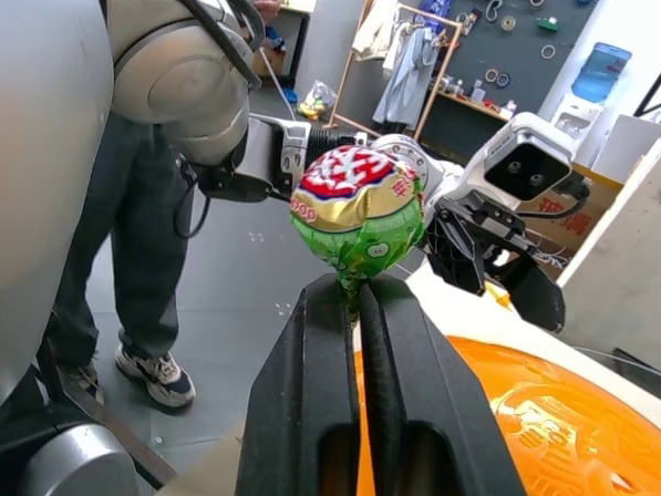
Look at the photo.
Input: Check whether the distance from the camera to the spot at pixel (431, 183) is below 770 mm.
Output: Yep
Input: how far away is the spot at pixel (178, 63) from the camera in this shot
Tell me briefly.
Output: Roughly 236 mm.
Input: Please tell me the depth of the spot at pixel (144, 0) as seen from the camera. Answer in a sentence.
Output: It's roughly 214 mm from the lens.
